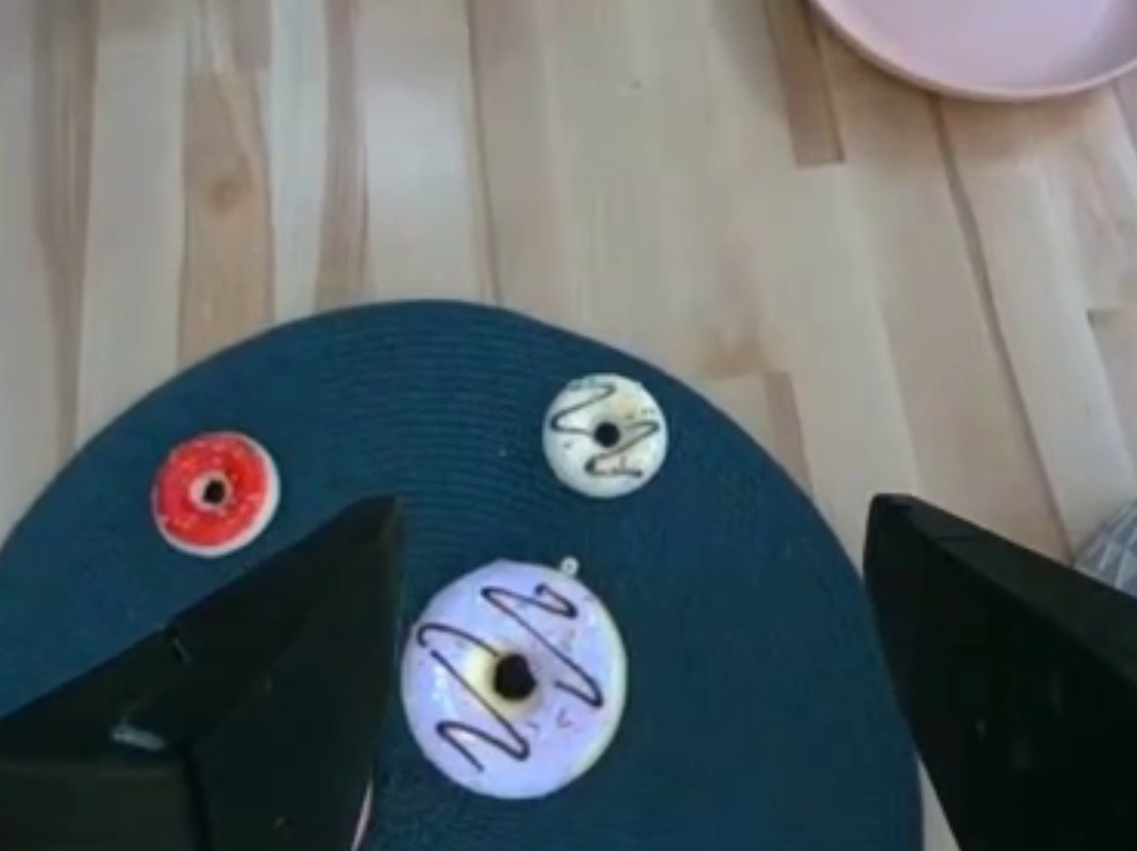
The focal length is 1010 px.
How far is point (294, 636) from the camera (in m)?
0.073
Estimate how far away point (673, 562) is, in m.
0.396
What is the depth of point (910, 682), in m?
0.096
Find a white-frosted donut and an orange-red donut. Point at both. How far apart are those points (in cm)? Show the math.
White-frosted donut: pixel (516, 661), depth ~ 37.4 cm
Orange-red donut: pixel (214, 494), depth ~ 40.1 cm
Gap in the image plane ~ 13.6 cm
Depth gap = 40.1 - 37.4 = 2.7 cm
Straight-line distance = sqrt(gap in the image plane**2 + depth gap**2) = sqrt(13.6**2 + 2.7**2) = 13.9 cm
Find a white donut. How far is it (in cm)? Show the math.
Location: (605, 436)
Edges: (543, 436), (667, 436)
Span in pixels = 667 - 543 = 124 px
Physical span ~ 4.9 cm
Distance = focal length * physical span / span in pixels = 1010 * 4.9 / 124 = 39.9 cm
